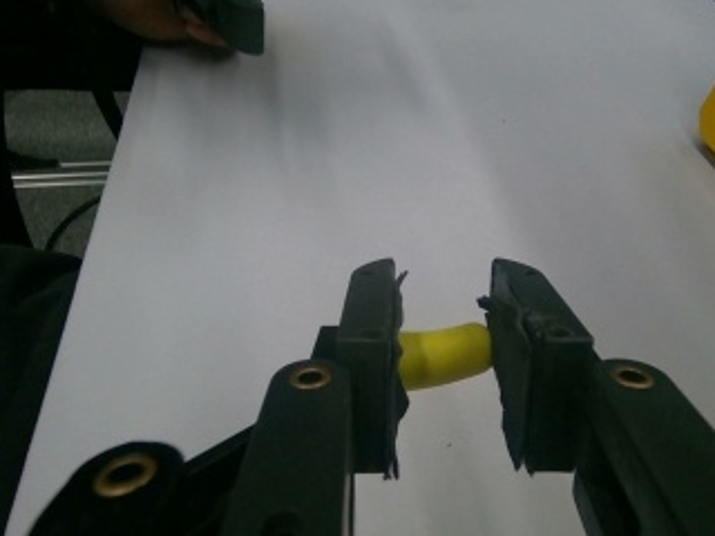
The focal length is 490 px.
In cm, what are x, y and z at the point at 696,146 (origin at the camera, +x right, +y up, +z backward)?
(20.9, 7.5, -27.9)

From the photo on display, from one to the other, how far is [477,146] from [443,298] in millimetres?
112

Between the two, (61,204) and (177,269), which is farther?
(61,204)

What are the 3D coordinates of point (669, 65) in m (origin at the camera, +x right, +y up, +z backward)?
(0.234, 0.152, -0.341)

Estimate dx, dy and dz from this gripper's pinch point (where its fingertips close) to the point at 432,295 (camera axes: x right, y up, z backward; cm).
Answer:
(1.2, -0.5, -9.4)

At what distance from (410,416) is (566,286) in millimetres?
94

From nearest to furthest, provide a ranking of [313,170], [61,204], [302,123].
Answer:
[313,170] → [302,123] → [61,204]

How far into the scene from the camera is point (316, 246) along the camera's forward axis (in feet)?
0.73

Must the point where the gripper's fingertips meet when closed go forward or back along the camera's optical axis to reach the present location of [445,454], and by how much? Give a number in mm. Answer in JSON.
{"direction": "forward", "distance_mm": 51}

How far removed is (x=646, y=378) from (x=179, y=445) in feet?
0.48

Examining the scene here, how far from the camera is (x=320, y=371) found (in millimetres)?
72

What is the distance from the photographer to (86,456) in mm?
162

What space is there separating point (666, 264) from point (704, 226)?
0.04m

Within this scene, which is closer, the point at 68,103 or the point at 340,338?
the point at 340,338

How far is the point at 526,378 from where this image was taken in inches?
2.98

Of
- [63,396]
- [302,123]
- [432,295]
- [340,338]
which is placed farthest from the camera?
[302,123]

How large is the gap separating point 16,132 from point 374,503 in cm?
156.6

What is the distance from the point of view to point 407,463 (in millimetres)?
160

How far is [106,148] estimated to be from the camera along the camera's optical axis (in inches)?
52.22

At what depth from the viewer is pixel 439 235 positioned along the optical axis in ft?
0.74

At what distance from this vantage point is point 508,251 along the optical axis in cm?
22.2

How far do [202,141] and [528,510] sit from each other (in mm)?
230

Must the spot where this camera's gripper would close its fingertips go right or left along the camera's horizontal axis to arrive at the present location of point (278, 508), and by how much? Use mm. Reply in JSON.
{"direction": "left", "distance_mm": 28}

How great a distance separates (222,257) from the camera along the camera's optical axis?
216mm

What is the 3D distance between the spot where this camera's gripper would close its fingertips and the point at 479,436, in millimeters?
79

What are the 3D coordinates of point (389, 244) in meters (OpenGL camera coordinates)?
(0.015, 0.011, -0.223)
